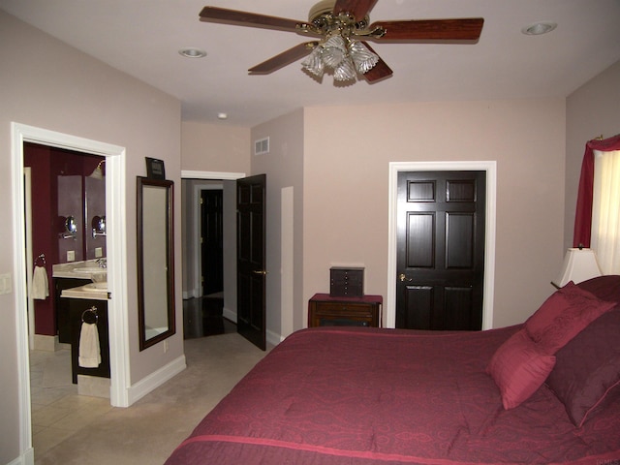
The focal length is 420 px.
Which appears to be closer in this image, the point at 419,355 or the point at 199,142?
the point at 419,355

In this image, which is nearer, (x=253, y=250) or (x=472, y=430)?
(x=472, y=430)

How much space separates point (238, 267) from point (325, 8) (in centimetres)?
400

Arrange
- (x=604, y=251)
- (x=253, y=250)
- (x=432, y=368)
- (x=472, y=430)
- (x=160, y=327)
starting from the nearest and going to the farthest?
(x=472, y=430)
(x=432, y=368)
(x=604, y=251)
(x=160, y=327)
(x=253, y=250)

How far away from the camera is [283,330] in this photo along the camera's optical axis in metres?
4.88

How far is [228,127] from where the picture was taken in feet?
17.3

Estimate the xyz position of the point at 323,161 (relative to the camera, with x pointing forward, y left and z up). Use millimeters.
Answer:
(4426, -139, 756)

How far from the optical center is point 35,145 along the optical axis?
4.60 m

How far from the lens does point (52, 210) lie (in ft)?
15.5

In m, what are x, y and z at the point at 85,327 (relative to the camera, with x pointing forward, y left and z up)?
(3.50, 1.88, -0.80)

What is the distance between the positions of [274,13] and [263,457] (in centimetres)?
227

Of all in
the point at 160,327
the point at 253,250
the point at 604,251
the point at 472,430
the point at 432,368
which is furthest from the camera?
the point at 253,250

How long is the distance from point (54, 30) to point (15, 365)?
2.07m

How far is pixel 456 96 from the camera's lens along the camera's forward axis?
4004 millimetres

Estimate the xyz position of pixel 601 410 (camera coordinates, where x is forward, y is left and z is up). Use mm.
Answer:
(1551, -1083, -661)

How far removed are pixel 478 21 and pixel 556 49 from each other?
157cm

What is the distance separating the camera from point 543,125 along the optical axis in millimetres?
4047

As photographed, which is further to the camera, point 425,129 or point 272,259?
point 272,259

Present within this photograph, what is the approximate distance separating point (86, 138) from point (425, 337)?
8.92 ft

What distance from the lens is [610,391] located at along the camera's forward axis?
1.56 m

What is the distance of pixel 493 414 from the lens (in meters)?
1.66

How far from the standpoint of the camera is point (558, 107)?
402 centimetres

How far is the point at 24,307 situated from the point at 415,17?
2.92 metres
